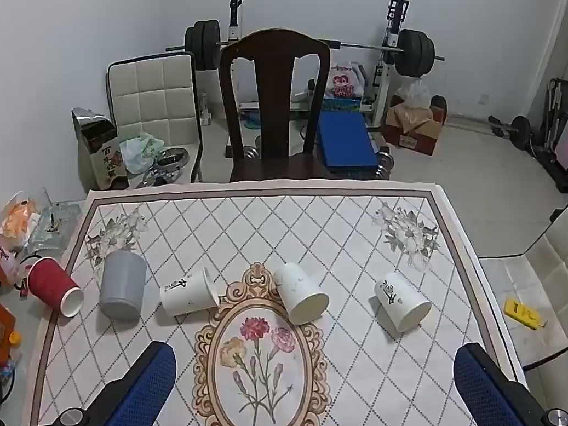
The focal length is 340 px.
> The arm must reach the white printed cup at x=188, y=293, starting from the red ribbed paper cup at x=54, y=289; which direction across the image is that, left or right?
Right.
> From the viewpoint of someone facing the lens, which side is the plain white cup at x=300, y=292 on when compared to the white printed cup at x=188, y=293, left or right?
Left.
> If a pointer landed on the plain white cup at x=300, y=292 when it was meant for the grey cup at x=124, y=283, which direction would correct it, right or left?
Left.
